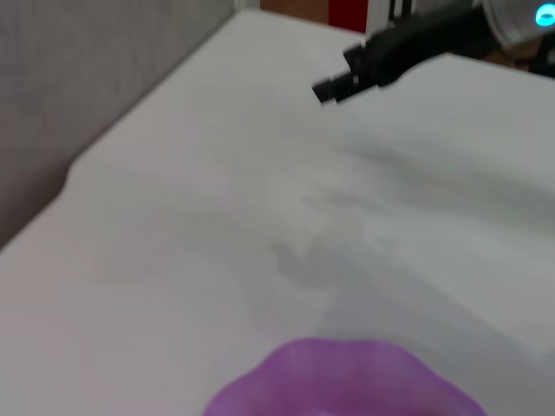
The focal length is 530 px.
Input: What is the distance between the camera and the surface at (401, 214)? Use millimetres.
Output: 571 mm
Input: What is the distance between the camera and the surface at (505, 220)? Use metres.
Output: 0.56 m
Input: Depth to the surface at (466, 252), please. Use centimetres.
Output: 53 cm
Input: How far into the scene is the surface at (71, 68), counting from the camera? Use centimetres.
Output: 62 cm
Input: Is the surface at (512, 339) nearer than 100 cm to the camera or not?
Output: yes
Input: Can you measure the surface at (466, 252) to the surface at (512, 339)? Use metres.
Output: 0.10 m
